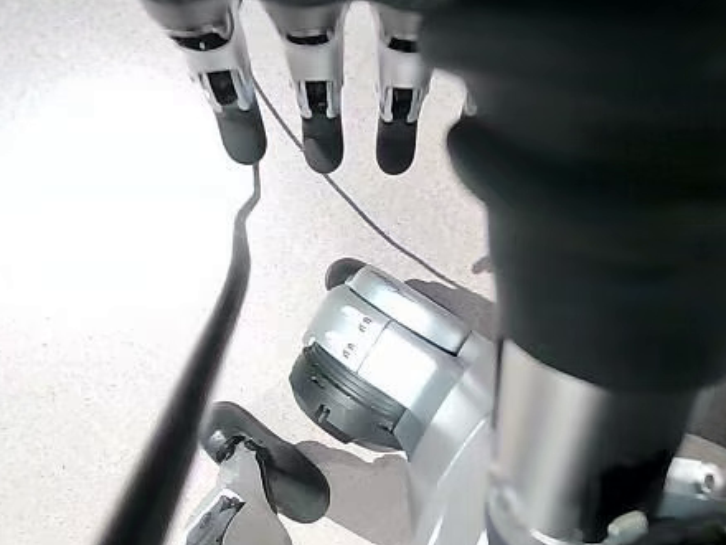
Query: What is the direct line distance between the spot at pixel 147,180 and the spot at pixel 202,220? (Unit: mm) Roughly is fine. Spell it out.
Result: eighty-two millimetres
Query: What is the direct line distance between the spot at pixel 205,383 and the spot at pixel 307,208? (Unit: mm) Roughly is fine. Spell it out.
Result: two hundred sixty millimetres
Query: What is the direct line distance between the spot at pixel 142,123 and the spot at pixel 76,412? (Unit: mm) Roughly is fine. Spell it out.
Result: three hundred seventy millimetres
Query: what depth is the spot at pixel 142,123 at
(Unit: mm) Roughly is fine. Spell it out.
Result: six hundred forty-three millimetres
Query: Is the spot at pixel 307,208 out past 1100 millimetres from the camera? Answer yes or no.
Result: no
